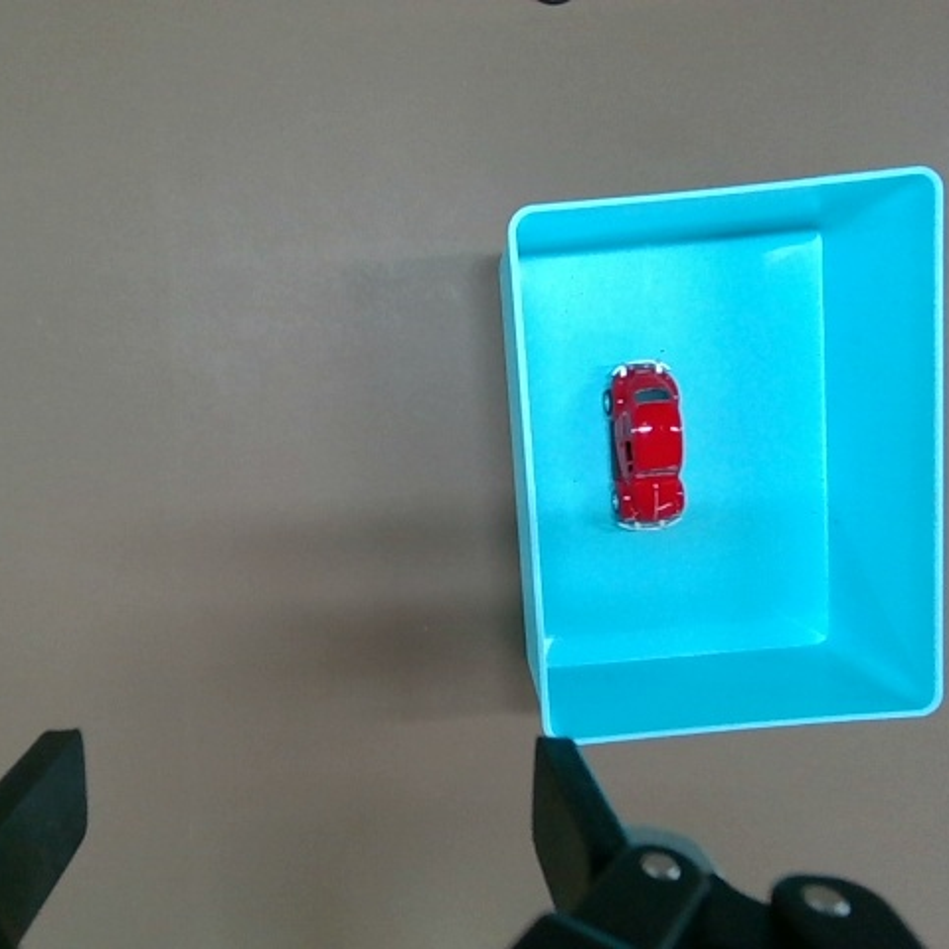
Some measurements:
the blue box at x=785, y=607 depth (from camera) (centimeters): 55.2
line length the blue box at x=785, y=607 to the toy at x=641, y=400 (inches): 7.7
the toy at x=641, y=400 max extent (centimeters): 11.1
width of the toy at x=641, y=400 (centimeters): 4.3
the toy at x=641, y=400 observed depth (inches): 19.8
